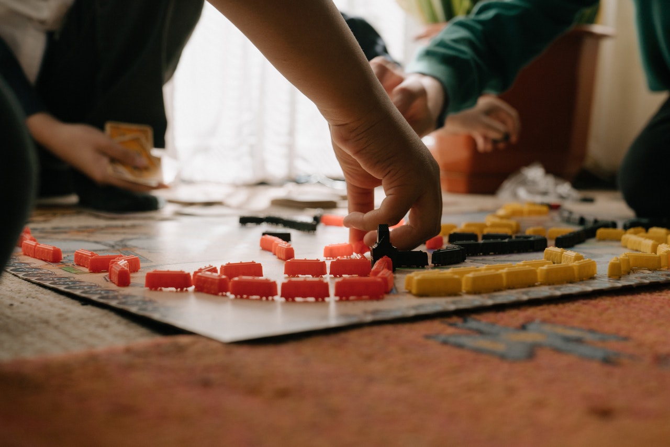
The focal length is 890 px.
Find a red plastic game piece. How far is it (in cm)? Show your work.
Pixel: (360, 288)
Endpoints: (335, 289), (386, 286)
Span in pixels = √((386 - 335)² + (289 - 286)²) = 51 px
Real span ≈ 2.2 cm
Depth = focal length · real span / span in pixels = 890 · 2.2 / 51 = 38.4 cm
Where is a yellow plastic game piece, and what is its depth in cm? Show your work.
Pixel: (436, 285)
Endpoints: (412, 286), (461, 283)
Span in pixels = √((461 - 412)² + (286 - 283)²) = 49 px
Real span ≈ 2.1 cm
Depth = focal length · real span / span in pixels = 890 · 2.1 / 49 = 38.1 cm
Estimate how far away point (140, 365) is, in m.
0.316
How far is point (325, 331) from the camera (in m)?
0.347
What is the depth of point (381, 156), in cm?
41.1
